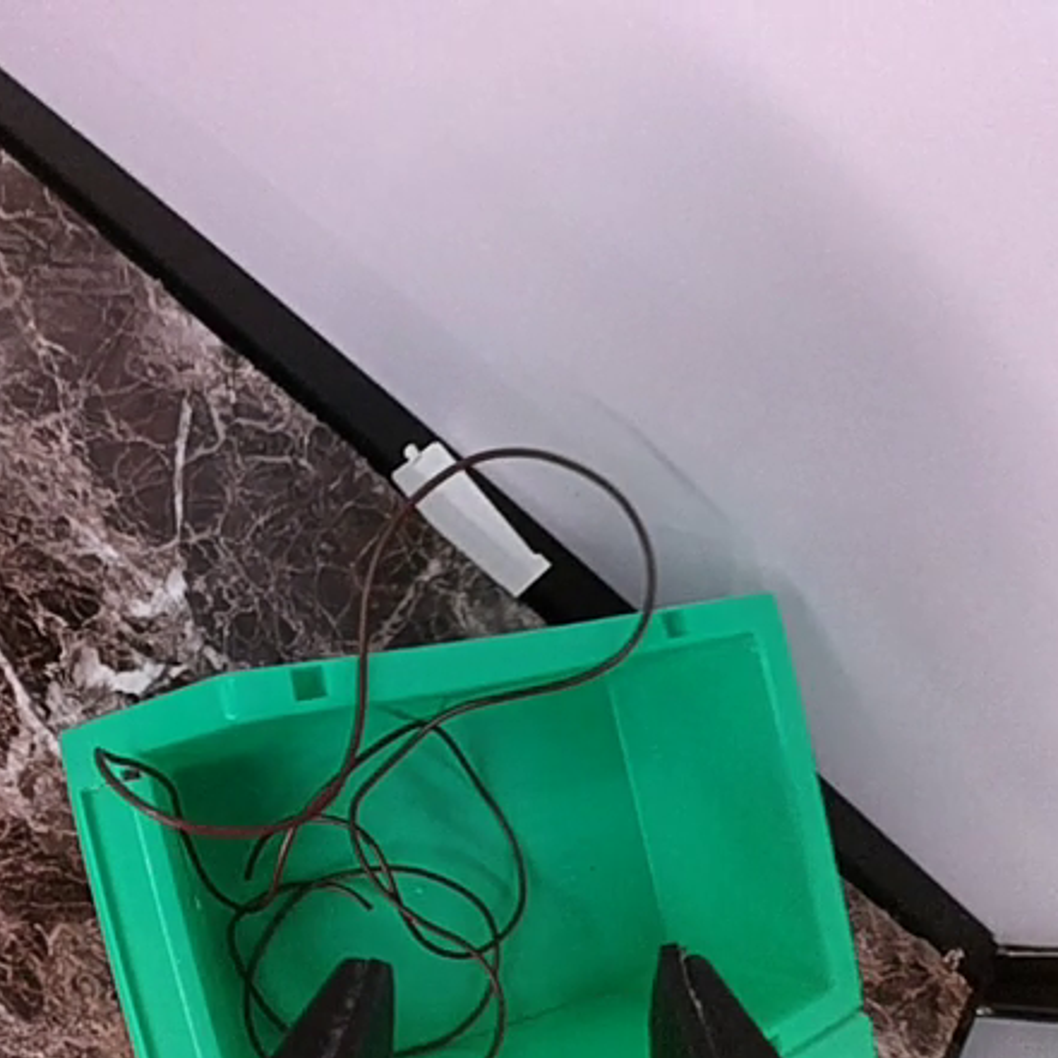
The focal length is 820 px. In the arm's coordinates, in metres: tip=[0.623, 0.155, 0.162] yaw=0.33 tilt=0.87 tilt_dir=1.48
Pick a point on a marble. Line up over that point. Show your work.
Marble: at (53, 514)
Where the gripper would land: (303, 905)
Error right in the image ≈ -0.084 m
Error up in the image ≈ 0.105 m
Image right, in the arm's axes = (cos(yaw), sin(yaw)) = (cos(0.33), sin(0.33)) = (0.946, 0.324)
Image up, in the arm's axes = (-sin(yaw), cos(yaw)) = (-0.324, 0.946)
Move = error right × image right + error up × image up = -0.084 × (0.946, 0.324) + 0.105 × (-0.324, 0.946) = (-0.113, 0.072) m
Target = tip + move = (0.623, 0.155) + (-0.113, 0.072) = (0.510, 0.227) m
Distance to move = √((-0.113)² + 0.072²) = 0.134 m
Lined up before the move (within 0.02 m)? 0.134 ≥ 0.02, so no
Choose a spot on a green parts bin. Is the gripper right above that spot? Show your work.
Green parts bin: at (656, 790)
Where the gripper would land: (303, 905)
Error right in the image ≈ 0.106 m
Error up in the image ≈ 0.035 m
Image right, in the arm's axes = (cos(yaw), sin(yaw)) = (cos(0.33), sin(0.33)) = (0.946, 0.324)
Image up, in the arm's axes = (-sin(yaw), cos(yaw)) = (-0.324, 0.946)
Move = error right × image right + error up × image up = 0.106 × (0.946, 0.324) + 0.035 × (-0.324, 0.946) = (0.089, 0.067) m
Target = tip + move = (0.623, 0.155) + (0.089, 0.067) = (0.712, 0.222) m
Distance to move = √(0.089² + 0.067²) = 0.111 m
Lined up (within 0.02 m)? 0.111 ≥ 0.02, so no
